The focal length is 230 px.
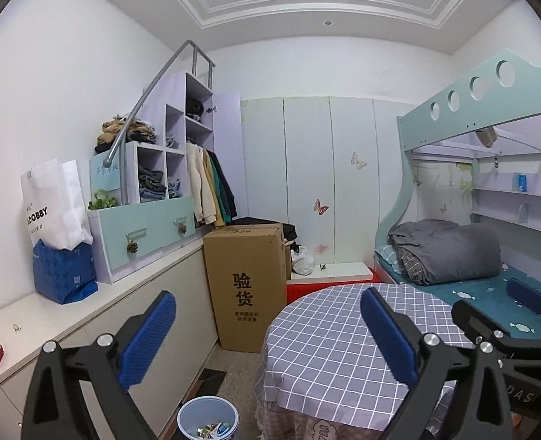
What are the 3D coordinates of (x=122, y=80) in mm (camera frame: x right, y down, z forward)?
(-981, -946, 1064)

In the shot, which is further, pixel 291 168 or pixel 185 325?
pixel 291 168

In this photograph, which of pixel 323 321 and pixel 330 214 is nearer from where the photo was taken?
pixel 323 321

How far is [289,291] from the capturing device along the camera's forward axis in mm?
1638

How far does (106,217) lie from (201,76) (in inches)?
70.32

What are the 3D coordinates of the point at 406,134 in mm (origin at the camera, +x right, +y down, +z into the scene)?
(1124, -712, 1533)

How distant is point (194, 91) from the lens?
1574mm

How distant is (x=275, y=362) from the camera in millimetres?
427

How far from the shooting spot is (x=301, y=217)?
1905 millimetres

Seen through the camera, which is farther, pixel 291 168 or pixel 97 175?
pixel 291 168

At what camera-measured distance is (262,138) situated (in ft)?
6.075

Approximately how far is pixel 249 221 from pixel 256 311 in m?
0.733

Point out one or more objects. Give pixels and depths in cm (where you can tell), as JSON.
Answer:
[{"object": "tiny scrap", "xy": [16, 326]}, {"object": "round table", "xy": [339, 343], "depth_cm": 47.0}, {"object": "blue bag", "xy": [64, 272]}, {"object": "cabinet", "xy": [180, 315]}]

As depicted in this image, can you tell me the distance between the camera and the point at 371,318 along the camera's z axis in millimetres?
98

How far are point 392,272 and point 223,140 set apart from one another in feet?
5.611

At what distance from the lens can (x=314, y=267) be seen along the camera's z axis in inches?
72.92

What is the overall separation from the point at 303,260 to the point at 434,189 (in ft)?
4.536

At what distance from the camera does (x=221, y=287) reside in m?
1.311
